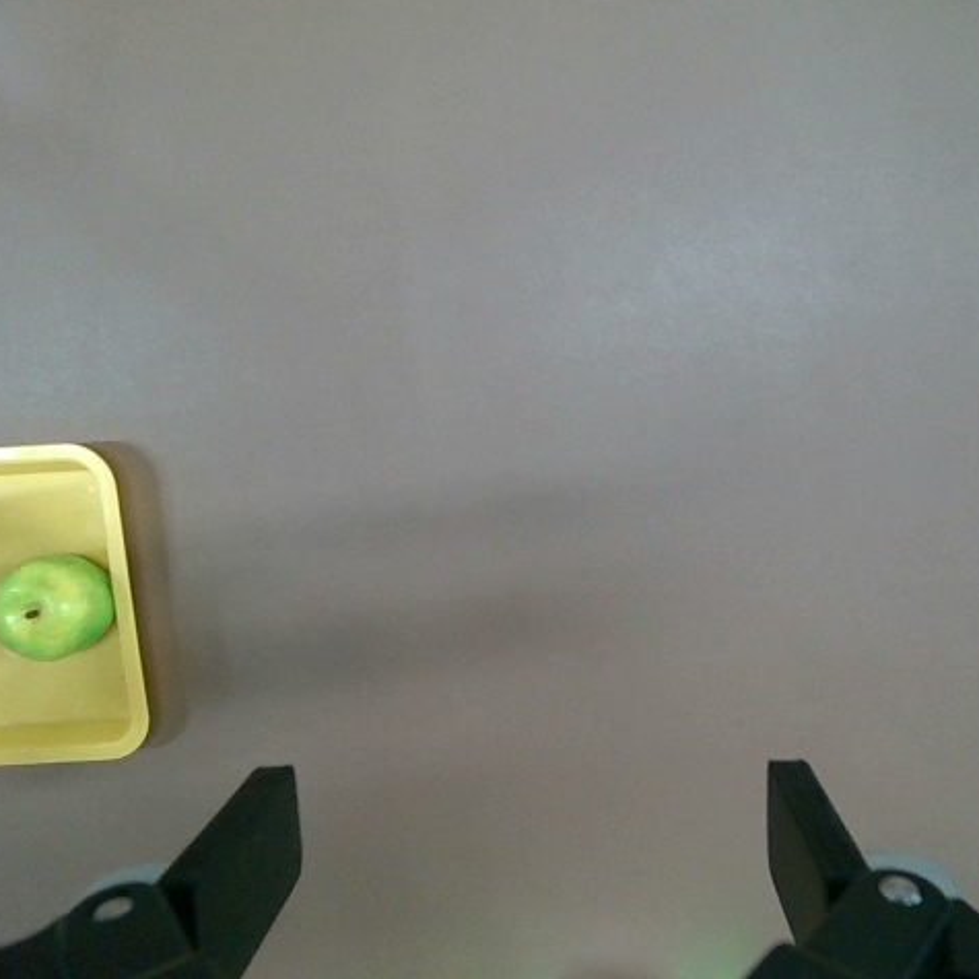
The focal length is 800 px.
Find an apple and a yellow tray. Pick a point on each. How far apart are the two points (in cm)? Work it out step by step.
Apple: pixel (52, 606), depth ~ 60.1 cm
Yellow tray: pixel (7, 505), depth ~ 65.2 cm
Offset in the image plane ~ 10.4 cm
Depth offset = 65.2 - 60.1 = 5.1 cm
Straight-line distance = sqrt(offset in the image plane**2 + depth offset**2) = sqrt(10.4**2 + 5.1**2) = 11.6 cm
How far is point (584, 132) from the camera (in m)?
0.605
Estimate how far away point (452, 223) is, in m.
0.616
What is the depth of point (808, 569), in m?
0.652
